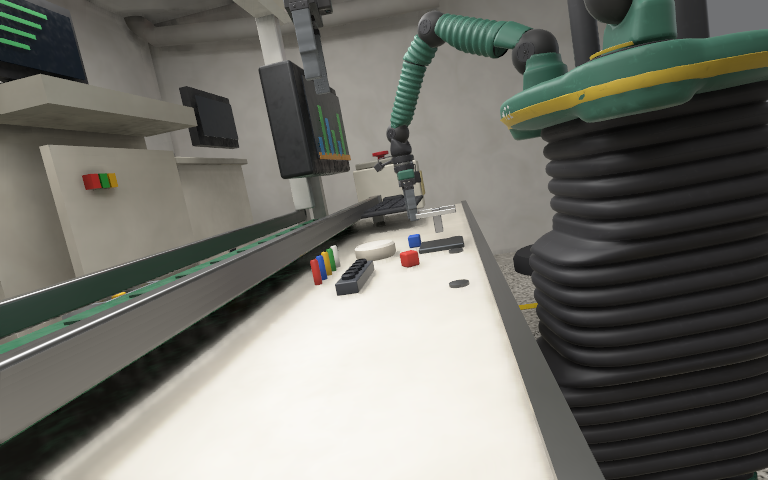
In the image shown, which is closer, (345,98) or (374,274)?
(374,274)

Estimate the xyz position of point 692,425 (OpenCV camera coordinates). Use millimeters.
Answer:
(605, 364, 896)

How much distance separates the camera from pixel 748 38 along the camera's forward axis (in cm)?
66.1

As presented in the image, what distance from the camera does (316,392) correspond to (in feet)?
1.783

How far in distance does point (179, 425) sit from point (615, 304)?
0.745 m

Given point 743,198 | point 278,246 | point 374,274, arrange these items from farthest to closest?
point 374,274, point 278,246, point 743,198

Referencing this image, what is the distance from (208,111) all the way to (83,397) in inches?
118.21

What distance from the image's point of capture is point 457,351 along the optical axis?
586 mm

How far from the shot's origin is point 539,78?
1056 mm

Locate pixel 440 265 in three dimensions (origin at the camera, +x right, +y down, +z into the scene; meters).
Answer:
(0.137, 0.062, 1.111)

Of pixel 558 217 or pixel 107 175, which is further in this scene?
pixel 107 175

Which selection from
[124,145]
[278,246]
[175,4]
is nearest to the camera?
[278,246]

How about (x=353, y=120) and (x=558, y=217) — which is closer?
(x=558, y=217)

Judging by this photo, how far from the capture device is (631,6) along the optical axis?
68.3 centimetres

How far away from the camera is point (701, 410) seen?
90.1cm

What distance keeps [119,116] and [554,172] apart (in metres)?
1.875

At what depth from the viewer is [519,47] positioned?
3.543 ft

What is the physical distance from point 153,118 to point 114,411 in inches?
75.94

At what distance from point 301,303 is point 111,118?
1.595 meters

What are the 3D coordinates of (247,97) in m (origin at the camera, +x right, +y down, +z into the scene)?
(-1.525, -1.592, 5.105)

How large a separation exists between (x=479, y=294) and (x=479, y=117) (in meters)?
4.301

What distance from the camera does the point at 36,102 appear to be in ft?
5.294

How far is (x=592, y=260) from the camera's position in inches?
33.17
